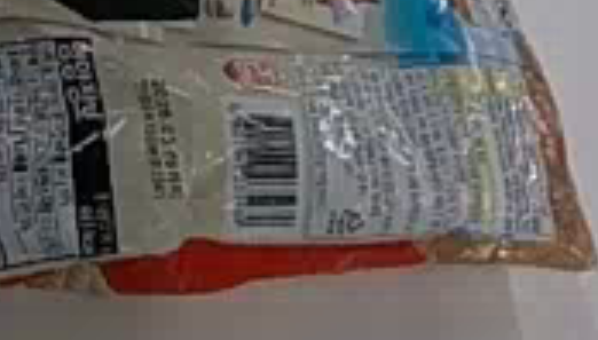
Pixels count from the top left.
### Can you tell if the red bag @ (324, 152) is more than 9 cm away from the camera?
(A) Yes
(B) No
A

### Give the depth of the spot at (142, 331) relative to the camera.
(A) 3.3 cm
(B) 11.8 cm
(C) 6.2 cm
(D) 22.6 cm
D

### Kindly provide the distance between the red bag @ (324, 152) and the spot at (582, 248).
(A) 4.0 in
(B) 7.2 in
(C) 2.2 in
A

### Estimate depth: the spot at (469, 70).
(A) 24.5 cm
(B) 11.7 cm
A

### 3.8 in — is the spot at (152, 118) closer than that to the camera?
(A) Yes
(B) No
B

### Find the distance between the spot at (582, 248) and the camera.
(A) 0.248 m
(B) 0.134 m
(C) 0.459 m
A

